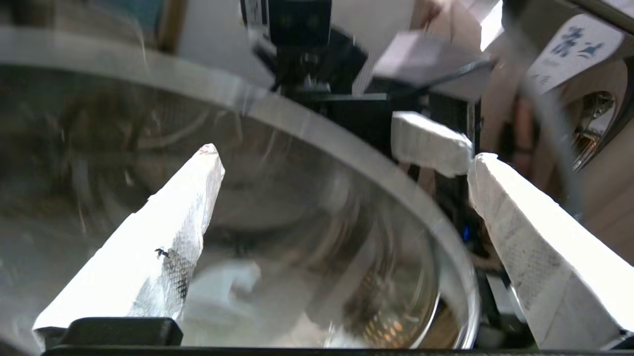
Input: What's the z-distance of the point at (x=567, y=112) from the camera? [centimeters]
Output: 55.5 cm
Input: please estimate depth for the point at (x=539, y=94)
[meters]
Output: 0.477 m
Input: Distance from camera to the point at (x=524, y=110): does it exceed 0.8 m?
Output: No
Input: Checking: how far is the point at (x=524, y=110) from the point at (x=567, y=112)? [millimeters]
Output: 132 mm
